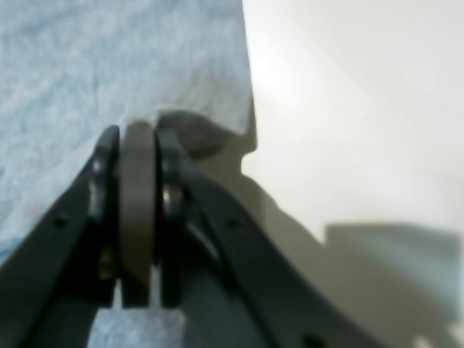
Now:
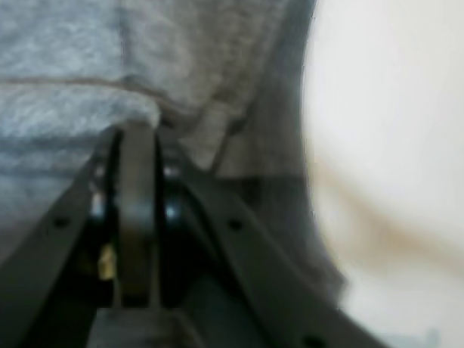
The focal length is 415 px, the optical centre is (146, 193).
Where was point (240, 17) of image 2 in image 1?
out of view
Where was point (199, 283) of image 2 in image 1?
on the gripper
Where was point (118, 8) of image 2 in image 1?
out of view
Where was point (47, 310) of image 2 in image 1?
on the gripper
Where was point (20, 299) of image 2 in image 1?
on the gripper
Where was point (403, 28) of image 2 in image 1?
out of view
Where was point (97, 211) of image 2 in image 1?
on the gripper
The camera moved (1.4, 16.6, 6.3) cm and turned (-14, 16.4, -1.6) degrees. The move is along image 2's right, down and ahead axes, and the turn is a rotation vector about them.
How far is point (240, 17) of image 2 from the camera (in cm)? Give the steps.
In image 1: out of view, so can't triangulate
Estimated depth ≈ 13.6 cm
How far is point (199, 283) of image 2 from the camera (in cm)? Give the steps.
In image 1: it moves with the camera, so can't triangulate
Estimated depth ≈ 8.6 cm
